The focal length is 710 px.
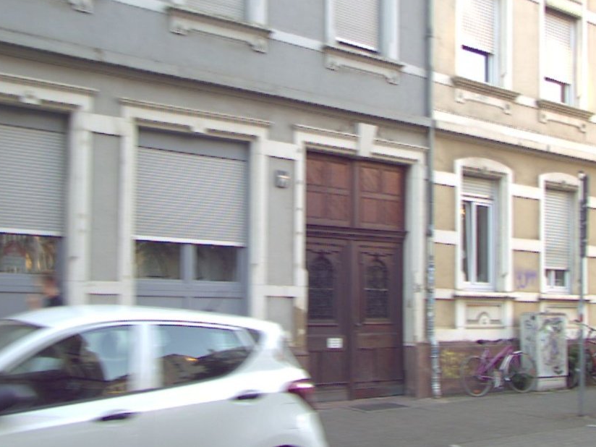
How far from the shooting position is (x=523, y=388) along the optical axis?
12775 millimetres

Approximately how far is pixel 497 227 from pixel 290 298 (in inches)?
196

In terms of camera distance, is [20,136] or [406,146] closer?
[20,136]

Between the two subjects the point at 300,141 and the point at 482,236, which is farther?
the point at 482,236

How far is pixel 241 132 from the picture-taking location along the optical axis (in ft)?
33.2

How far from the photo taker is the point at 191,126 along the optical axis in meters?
9.65

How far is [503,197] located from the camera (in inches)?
533

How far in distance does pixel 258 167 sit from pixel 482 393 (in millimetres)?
5328

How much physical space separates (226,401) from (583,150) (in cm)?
1240

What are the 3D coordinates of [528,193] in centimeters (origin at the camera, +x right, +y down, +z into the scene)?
(432, -52, 1401)

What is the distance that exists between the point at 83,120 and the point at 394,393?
251 inches

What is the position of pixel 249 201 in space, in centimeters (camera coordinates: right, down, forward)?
(-70, -29, 1013)

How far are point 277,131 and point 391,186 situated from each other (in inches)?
101

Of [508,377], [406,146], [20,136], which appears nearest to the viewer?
[20,136]

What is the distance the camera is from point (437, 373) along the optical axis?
1203 centimetres

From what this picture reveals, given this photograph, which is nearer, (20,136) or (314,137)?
(20,136)

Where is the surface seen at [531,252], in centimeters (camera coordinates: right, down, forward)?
(441, 56, 1396)

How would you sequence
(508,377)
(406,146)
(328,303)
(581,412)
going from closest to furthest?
(581,412)
(328,303)
(406,146)
(508,377)

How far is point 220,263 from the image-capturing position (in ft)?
34.2

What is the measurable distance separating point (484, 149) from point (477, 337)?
3327mm

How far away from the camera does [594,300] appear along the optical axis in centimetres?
1513

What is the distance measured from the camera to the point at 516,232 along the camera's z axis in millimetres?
13800

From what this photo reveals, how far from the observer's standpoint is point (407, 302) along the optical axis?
39.2 ft
